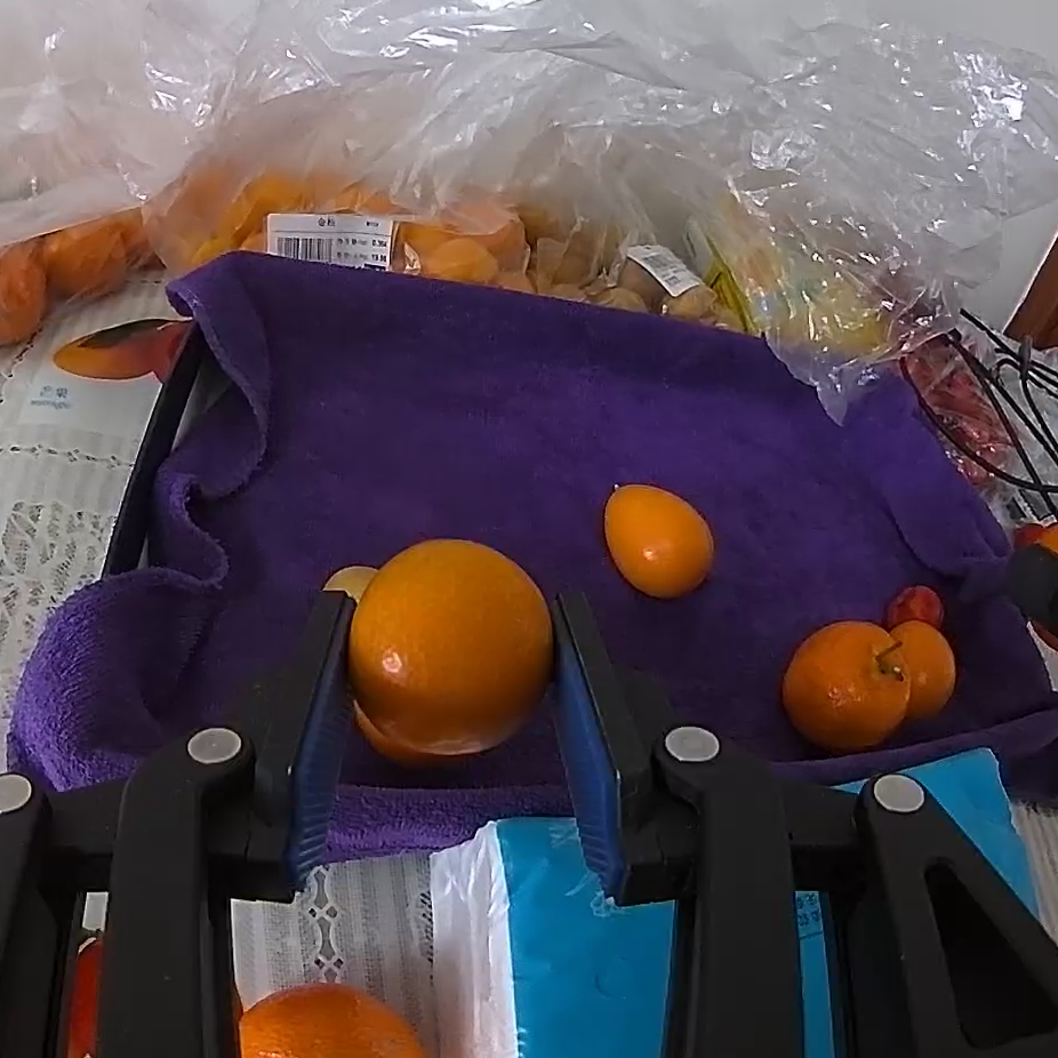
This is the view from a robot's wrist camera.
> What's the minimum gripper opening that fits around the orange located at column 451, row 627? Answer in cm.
3.0 cm
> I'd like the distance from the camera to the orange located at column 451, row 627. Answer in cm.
9.8 cm
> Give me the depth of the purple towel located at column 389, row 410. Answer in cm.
26.7 cm
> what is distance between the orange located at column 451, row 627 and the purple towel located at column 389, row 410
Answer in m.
0.175 m
